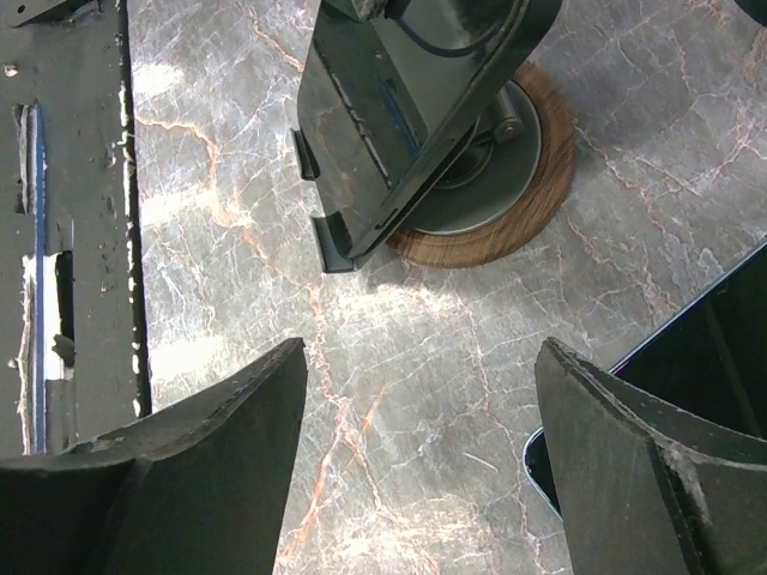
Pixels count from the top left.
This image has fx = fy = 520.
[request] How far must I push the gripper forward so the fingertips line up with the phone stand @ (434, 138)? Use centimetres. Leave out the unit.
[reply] 4.5
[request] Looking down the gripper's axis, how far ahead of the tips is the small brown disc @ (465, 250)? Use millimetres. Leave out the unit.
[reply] 58
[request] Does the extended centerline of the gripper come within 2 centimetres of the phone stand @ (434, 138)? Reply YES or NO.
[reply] NO
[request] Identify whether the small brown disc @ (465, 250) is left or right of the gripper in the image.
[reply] right
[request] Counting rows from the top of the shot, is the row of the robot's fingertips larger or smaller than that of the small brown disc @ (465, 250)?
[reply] larger
